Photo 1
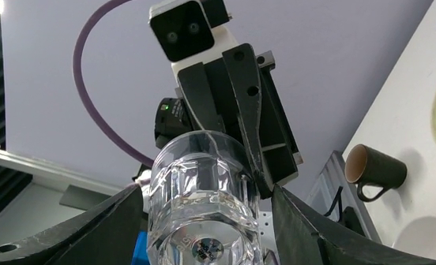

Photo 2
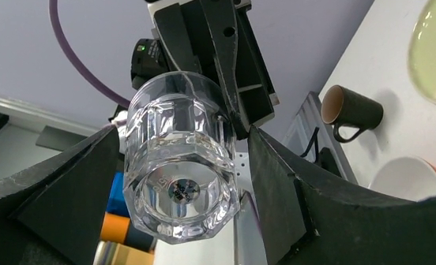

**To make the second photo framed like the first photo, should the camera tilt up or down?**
Up

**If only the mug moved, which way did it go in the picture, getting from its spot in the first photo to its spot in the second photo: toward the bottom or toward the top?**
Toward the top

